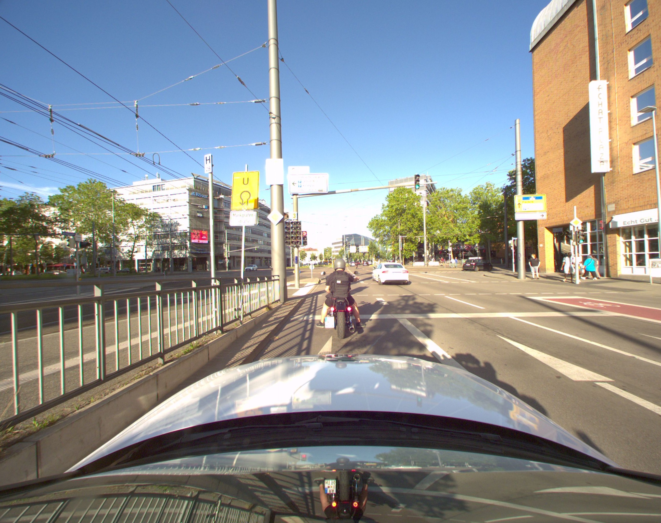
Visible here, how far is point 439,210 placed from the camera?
66757mm

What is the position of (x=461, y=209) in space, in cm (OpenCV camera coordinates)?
(3015, -1186, 5880)

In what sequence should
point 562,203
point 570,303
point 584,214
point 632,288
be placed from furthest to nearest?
1. point 562,203
2. point 584,214
3. point 632,288
4. point 570,303

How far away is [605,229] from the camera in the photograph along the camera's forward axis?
630 inches

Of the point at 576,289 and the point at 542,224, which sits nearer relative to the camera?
the point at 576,289

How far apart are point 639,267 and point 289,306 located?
67.2 ft

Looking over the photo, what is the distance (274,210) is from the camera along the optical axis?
881 cm

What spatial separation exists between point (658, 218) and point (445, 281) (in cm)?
1036

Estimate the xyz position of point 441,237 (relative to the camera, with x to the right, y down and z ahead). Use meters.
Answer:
(26.02, -5.43, 60.25)

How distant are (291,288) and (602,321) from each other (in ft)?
38.4

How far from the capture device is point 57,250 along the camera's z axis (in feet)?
232

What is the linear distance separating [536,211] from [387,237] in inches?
1993

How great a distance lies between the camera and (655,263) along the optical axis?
1216cm

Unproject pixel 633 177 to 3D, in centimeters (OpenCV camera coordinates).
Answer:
(1745, -475, 1445)

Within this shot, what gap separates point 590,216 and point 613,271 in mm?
3939

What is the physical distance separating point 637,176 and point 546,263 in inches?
328

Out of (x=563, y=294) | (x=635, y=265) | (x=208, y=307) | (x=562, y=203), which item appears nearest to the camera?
(x=208, y=307)

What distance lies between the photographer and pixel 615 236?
15.5 m

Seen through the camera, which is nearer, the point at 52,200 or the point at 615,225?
the point at 615,225

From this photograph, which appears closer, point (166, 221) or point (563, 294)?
point (563, 294)

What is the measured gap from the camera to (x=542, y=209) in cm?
1785

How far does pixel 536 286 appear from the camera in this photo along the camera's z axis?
1375cm

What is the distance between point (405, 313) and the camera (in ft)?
23.6
